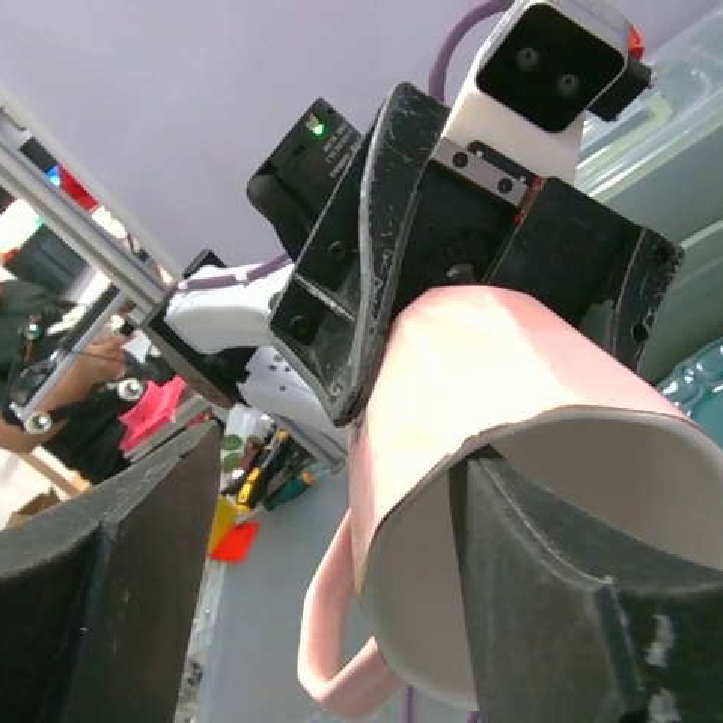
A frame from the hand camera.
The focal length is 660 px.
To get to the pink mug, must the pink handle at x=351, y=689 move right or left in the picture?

right

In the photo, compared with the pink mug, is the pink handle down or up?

down

